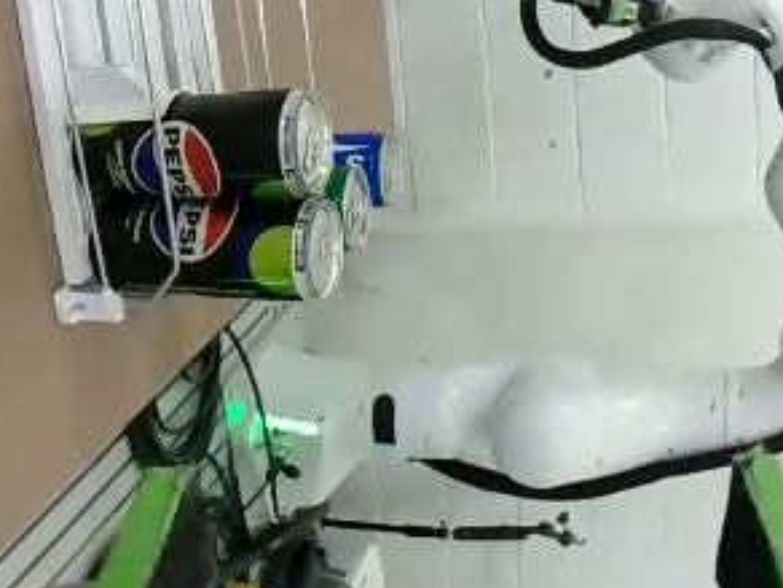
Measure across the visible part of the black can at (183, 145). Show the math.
Physical span ≈ 13.3 cm
Endpoints: (84, 148), (331, 141)
Span in the image = √((331 − 84)² + (148 − 141)²) = 247 px
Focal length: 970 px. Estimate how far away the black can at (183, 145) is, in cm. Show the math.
Depth = focal length × physical span ÷ span in the image = 970 × 13.3 ÷ 247 = 52.2 cm
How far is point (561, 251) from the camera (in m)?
2.123
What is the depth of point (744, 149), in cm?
194.3
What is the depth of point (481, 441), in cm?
101.8
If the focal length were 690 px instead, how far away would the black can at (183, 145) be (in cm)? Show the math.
Depth = focal length × physical span ÷ span in the image = 690 × 13.3 ÷ 247 = 37.2 cm
